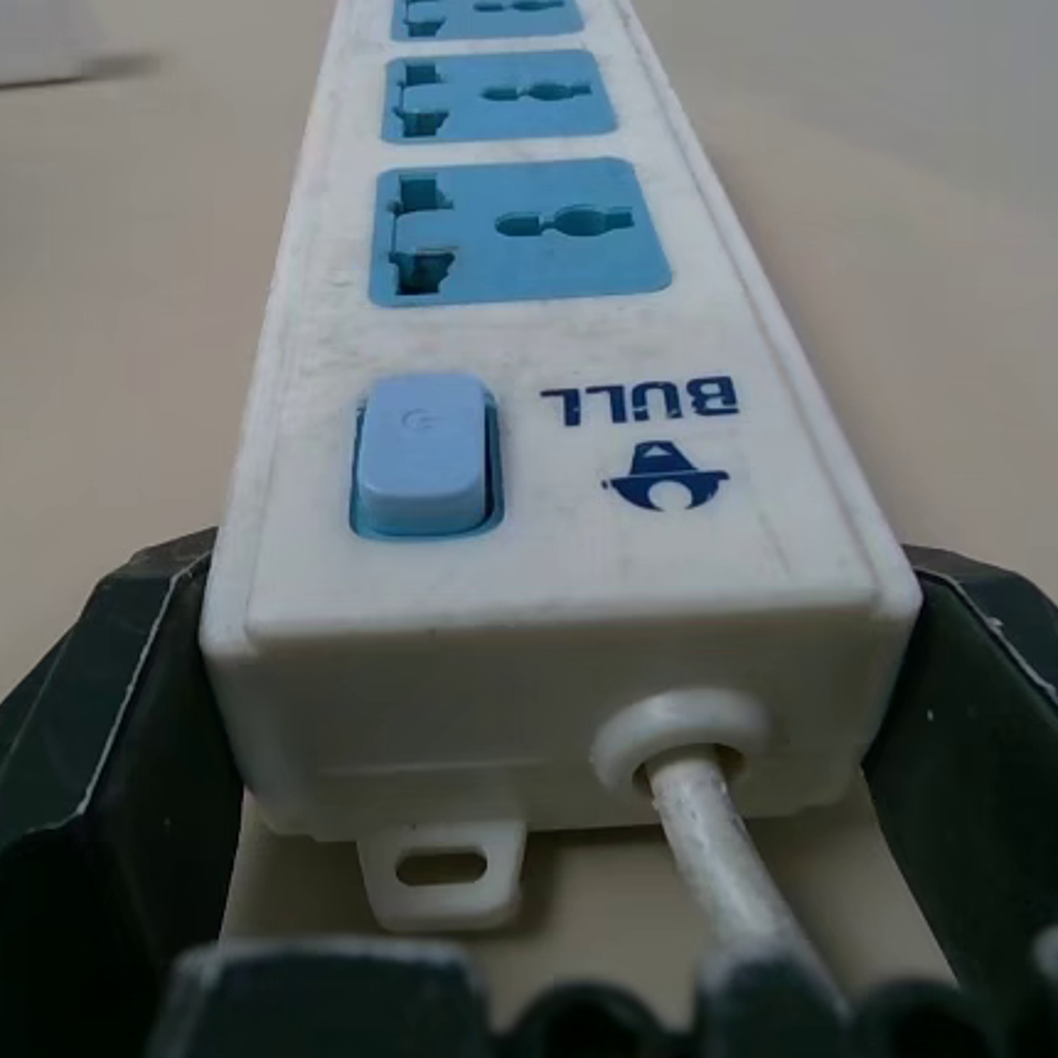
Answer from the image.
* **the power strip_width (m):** 0.06
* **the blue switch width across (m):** 0.01
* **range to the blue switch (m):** 0.08
